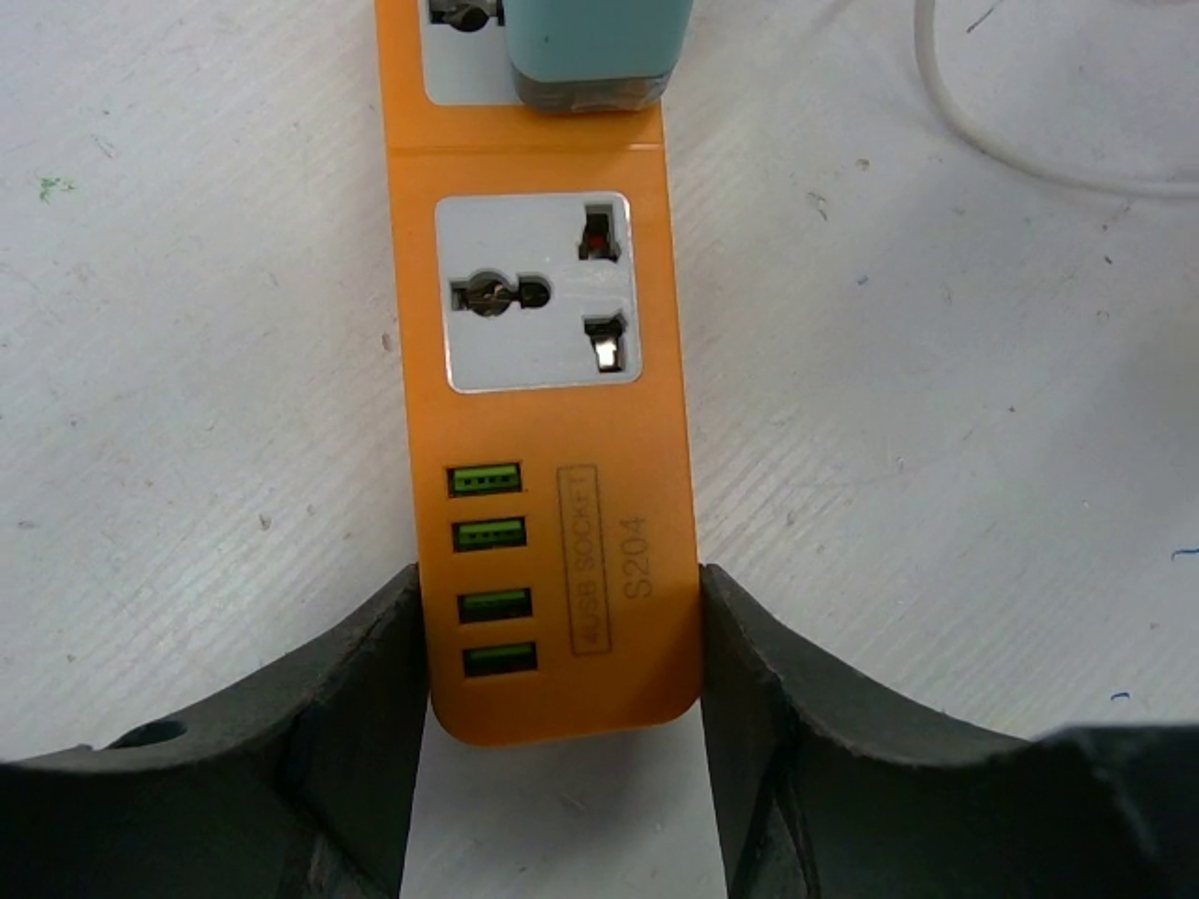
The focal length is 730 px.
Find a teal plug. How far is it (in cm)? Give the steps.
Position in the image: (596, 45)
Opposite edges: (508, 56), (679, 56)
Apparent size = 679 − 508 = 171 px
Real size ≈ 2.7 cm
Distance = focal length × real size / apparent size = 730 × 2.7 / 171 = 11.5 cm
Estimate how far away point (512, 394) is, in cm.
12.6
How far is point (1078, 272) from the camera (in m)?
0.178
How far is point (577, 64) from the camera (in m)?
0.113
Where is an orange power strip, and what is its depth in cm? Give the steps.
Position in the image: (544, 469)
Opposite edges: (522, 108), (571, 735)
Apparent size = √((571 − 522)² + (735 − 108)²) = 629 px
Real size ≈ 11.0 cm
Distance = focal length × real size / apparent size = 730 × 11.0 / 629 = 12.8 cm
